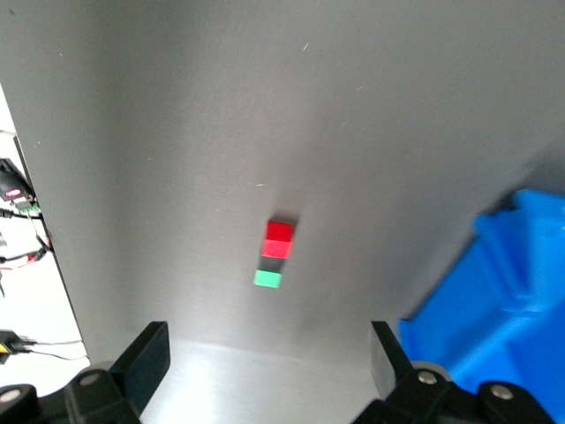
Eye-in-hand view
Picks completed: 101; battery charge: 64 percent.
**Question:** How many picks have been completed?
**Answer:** A total of 101 picks have been completed.

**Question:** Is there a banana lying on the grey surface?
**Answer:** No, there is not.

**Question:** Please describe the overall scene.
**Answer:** The camera looks down on a mostly bare grey surface, with two black gripper fingers reaching in from the bottom edge. A small item with coloured sections lies near the middle, and a plastic container stands to the right. Cables and electronic parts are visible against a white area on the left.

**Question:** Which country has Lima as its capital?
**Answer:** Peru.

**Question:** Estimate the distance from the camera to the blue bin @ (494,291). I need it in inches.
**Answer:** By my estimate, the blue bin @ (494,291) is 15.7 inches from the camera.

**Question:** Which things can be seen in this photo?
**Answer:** The photo shows a small red, dark and green object, a blue plastic container, black gripper fingers, and some cables and electronic parts on a grey and white background.

